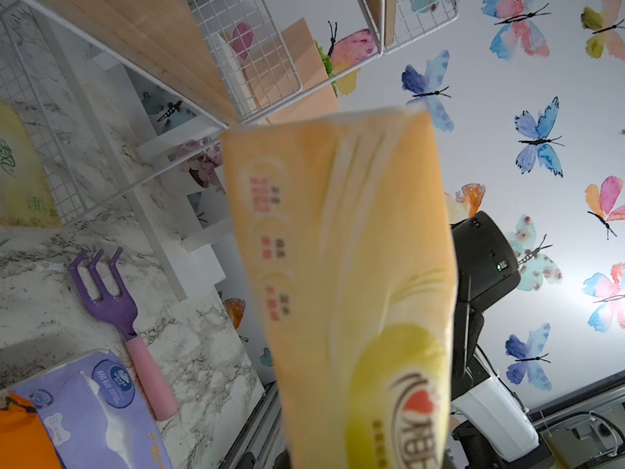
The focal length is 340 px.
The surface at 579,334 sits 0.639 metres from the camera.
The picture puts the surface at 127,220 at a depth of 0.556 metres.
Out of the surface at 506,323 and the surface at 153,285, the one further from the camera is the surface at 506,323.
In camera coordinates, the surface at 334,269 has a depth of 0.060 metres.
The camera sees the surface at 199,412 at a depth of 0.509 metres.
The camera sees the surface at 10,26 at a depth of 0.521 metres.
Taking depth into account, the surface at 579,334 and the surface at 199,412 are 0.755 metres apart.
